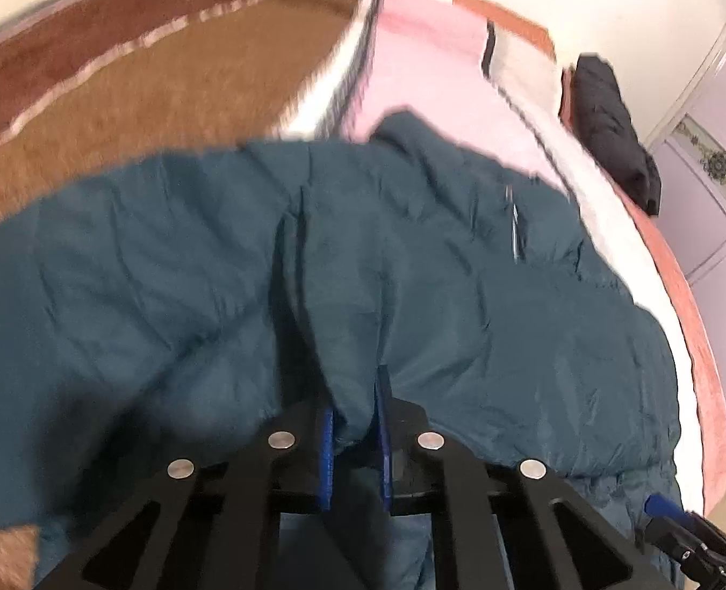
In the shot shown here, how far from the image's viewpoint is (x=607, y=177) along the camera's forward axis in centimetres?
62.8

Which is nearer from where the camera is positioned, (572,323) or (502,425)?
(502,425)

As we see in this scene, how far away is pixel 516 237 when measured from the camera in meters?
0.225

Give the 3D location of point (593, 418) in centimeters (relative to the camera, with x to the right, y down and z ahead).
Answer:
(15.4, 8.0, 16.8)

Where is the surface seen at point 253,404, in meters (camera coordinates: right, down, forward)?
(-0.039, 0.039, 0.109)

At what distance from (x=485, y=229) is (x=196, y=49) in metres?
0.401

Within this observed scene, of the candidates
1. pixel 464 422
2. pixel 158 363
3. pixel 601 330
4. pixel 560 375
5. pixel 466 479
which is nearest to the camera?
pixel 466 479

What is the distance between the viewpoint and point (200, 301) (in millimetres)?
119

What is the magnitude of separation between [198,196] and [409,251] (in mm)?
111

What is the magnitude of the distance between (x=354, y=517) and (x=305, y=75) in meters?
0.398

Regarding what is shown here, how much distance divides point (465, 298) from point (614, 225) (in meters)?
0.463

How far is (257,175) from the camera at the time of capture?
0.160 m

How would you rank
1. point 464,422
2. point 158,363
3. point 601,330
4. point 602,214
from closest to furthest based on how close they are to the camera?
point 158,363, point 464,422, point 601,330, point 602,214

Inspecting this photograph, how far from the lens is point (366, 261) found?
148 mm

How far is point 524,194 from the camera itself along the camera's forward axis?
257mm

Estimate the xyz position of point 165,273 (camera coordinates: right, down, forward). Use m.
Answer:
(-0.081, -0.009, 0.118)

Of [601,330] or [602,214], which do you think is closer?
[601,330]

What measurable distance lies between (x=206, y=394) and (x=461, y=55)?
989 millimetres

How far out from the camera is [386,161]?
0.198 metres

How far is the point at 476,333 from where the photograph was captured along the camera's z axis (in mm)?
164

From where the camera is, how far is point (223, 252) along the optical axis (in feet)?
0.438

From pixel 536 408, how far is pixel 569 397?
35 millimetres

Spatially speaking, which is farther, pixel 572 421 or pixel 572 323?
pixel 572 323
